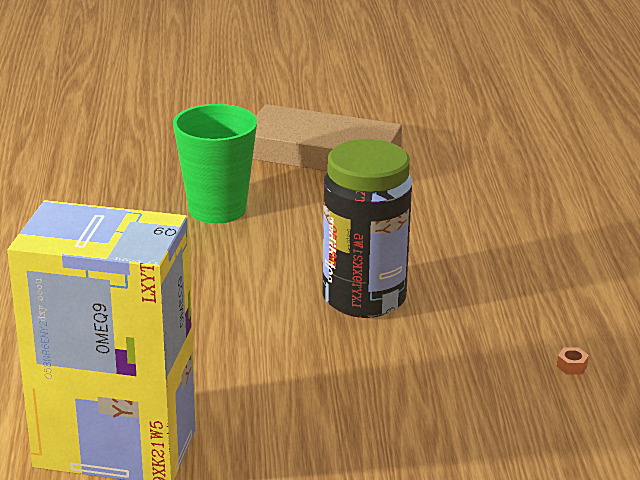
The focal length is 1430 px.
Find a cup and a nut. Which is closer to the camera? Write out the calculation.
Cup: at (216, 160), depth ≈ 116.0 cm
Nut: at (572, 361), depth ≈ 101.4 cm
Comparison: 101.4 < 116.0
Closer: nut
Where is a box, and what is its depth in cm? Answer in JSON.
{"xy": [312, 135], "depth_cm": 129.0}
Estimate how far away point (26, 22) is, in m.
1.579
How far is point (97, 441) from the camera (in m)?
0.900
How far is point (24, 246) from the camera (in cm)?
84.1
